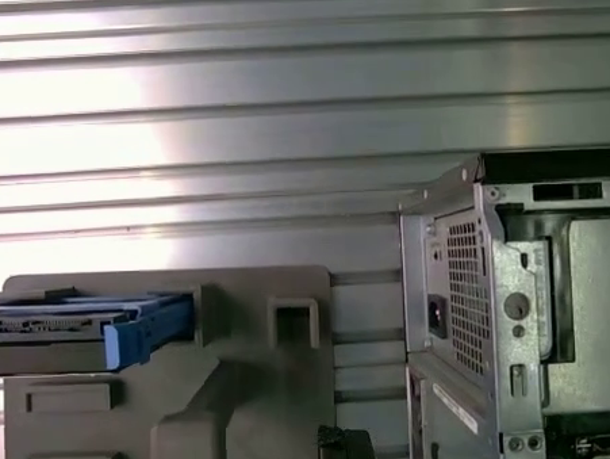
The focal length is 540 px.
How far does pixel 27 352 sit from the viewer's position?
0.678 feet

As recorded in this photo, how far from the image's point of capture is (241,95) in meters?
0.37

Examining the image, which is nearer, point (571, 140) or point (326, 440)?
point (326, 440)

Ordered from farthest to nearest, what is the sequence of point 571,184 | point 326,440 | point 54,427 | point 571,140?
1. point 571,140
2. point 54,427
3. point 571,184
4. point 326,440

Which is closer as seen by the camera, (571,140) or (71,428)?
(71,428)

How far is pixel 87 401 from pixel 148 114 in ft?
0.64

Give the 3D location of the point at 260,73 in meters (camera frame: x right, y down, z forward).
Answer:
(-0.031, -0.107, 0.371)

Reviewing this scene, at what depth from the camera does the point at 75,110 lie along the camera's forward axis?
0.37 metres

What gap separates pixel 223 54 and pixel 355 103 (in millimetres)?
97

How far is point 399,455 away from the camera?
1.168ft

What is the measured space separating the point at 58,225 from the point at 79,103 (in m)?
0.09

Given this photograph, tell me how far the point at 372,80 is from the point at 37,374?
27.5 centimetres

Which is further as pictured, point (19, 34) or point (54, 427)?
point (19, 34)

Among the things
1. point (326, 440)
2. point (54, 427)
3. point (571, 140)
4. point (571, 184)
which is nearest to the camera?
point (326, 440)

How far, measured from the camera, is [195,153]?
0.37m

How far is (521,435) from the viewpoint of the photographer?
0.19 meters

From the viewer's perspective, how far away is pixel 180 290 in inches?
14.08

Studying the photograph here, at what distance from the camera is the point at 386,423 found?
35.8 centimetres

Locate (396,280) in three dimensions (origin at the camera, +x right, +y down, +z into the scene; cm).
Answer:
(6.3, 3.5, 36.4)

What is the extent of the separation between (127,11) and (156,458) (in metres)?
0.30

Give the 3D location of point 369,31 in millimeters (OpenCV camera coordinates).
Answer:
(45, -138, 374)

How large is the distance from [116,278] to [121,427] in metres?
0.10

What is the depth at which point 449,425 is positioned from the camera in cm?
25.5
